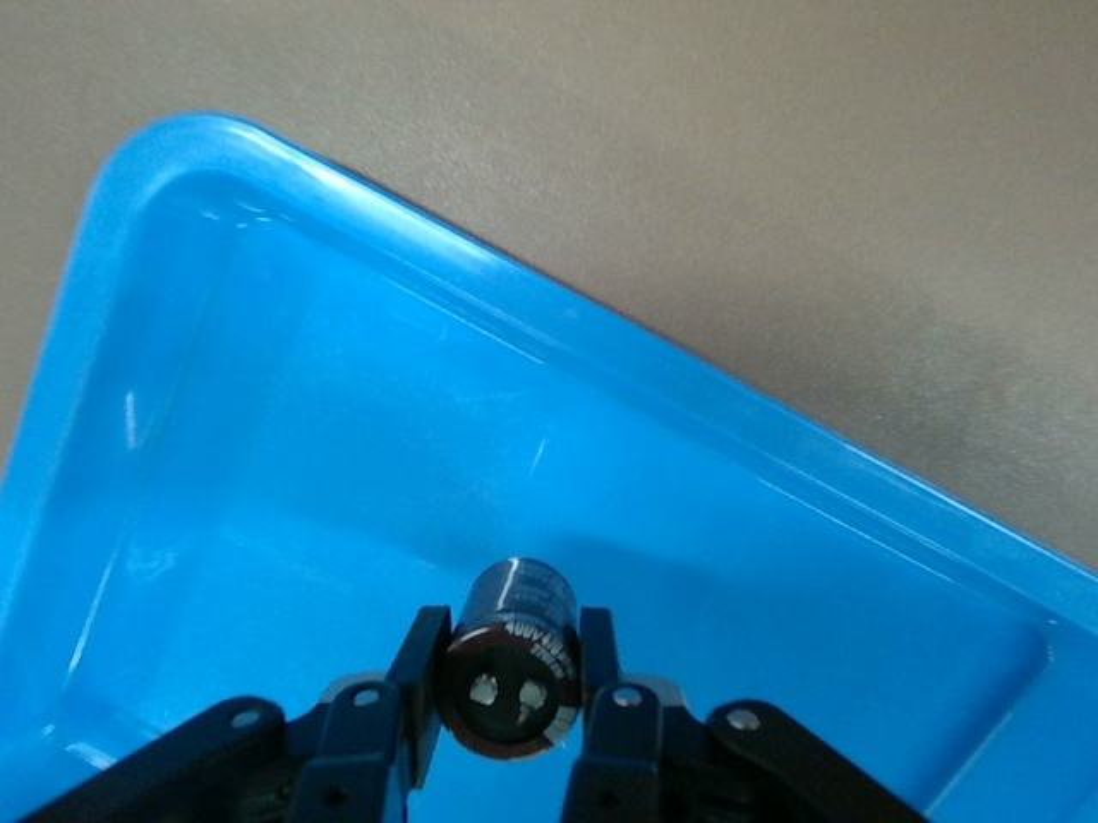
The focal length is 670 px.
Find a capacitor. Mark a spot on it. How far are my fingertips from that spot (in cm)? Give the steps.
Where the fingertips would meet: at (512, 670), depth ≈ 16.4 cm
Capacitor: at (512, 660), depth ≈ 13.4 cm
Forward = object depth - fingertip depth = 13.4 - 16.4 = -3.0 cm
Right of the fingertips ≈ 0.2 cm
Down from the fingertips ≈ -1.3 cm
Distance = √(forward² + right² + down²) = √((-3.0)² + 0.2² + (-1.3)²) = 3.3 cm
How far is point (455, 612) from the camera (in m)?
0.22
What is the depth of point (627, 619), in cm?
21.9
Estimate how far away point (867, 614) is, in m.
0.21
